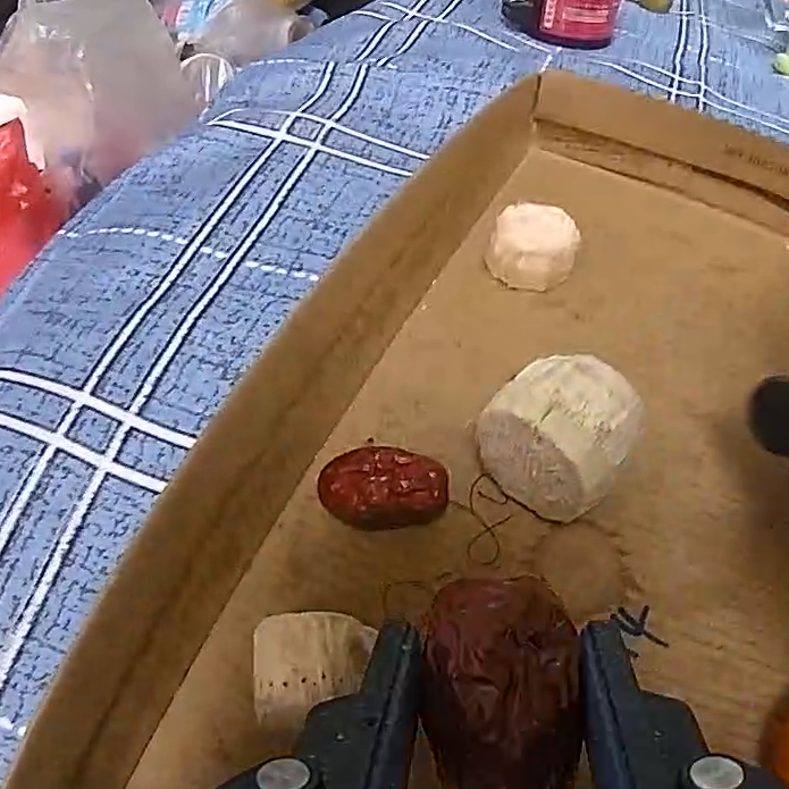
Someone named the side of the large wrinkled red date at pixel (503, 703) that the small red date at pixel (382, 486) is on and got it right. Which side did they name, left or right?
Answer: Left.
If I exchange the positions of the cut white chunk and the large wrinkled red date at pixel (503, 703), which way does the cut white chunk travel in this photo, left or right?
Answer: Right.
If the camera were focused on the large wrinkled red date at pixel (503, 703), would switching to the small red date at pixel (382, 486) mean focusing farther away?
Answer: Yes.
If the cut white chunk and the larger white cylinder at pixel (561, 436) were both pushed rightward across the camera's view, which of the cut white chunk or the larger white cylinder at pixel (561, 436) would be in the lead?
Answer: The larger white cylinder.
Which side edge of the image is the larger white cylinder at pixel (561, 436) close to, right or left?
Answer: Right.
